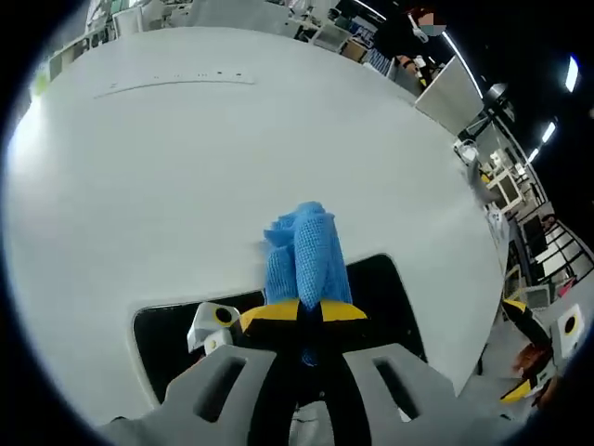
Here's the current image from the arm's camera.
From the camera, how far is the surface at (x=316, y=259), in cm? 12.6
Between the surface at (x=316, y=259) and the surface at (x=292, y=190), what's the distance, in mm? 82
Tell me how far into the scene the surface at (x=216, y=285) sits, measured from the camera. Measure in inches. 4.7
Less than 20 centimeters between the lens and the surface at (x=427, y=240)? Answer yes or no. No.
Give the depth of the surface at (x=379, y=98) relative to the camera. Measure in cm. 49.8
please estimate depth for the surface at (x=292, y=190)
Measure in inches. 7.3
